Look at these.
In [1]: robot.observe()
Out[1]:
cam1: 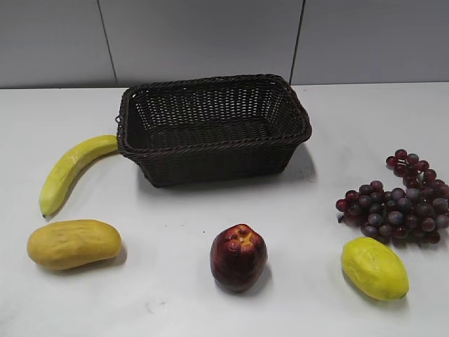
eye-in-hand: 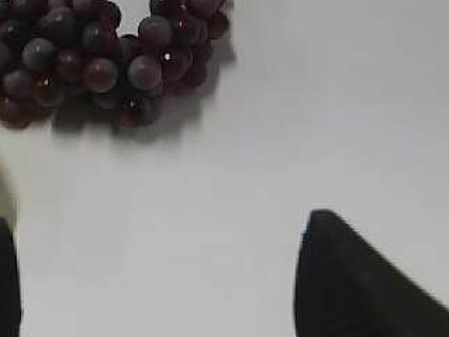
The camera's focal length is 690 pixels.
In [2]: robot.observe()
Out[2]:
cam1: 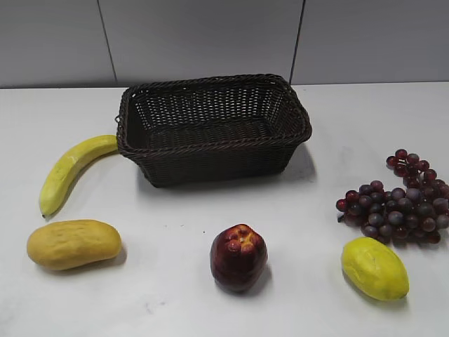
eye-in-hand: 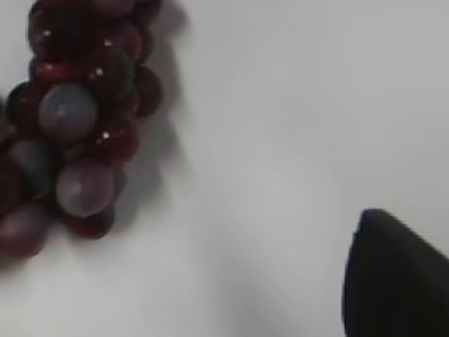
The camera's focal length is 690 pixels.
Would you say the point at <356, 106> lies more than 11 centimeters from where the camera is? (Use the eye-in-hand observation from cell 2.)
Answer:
Yes
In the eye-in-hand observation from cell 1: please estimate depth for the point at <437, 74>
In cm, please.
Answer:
43 centimeters
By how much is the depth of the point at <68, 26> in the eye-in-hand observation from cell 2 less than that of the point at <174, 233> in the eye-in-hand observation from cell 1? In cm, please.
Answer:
14 centimeters
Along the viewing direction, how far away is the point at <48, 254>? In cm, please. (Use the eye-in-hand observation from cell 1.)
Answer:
35 centimeters
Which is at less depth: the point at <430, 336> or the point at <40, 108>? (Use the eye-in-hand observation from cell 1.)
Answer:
The point at <430, 336>
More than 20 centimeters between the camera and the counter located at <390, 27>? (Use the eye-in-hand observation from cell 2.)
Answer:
Yes
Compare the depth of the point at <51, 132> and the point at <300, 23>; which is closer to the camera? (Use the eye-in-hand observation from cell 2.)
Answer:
The point at <51, 132>
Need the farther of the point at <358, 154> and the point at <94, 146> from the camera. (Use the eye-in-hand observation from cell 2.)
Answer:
The point at <358, 154>
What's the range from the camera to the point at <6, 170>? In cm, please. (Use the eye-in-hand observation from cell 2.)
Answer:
20 centimeters
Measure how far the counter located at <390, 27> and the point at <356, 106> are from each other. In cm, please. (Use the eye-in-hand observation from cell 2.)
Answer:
3 centimeters
